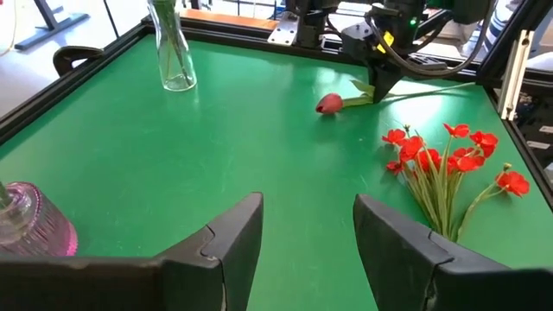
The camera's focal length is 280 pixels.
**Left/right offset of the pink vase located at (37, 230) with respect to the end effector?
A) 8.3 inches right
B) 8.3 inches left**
B

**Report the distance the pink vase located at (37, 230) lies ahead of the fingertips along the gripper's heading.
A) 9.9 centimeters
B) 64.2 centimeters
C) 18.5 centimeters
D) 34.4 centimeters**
A

